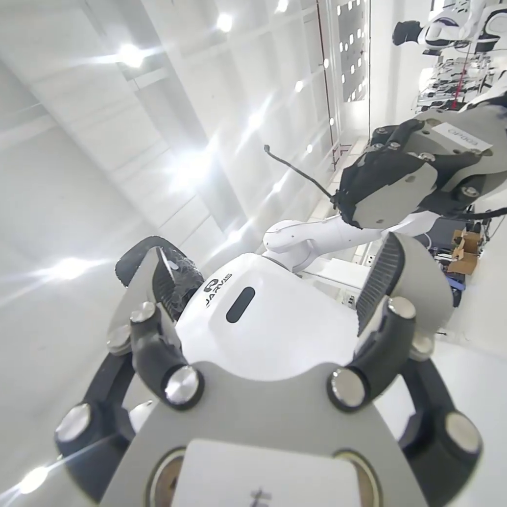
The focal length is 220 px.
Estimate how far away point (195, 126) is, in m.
4.339
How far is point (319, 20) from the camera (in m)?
5.939
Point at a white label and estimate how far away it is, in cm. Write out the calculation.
Position in the image: (220, 473)
Edges: (181, 473), (355, 473)
Size in pixels = 355 - 181 = 174 px
Actual size ≈ 3.7 cm
Distance from the camera = focal length × actual size / size in pixels = 220 × 3.7 / 174 = 4.7 cm
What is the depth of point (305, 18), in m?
5.643
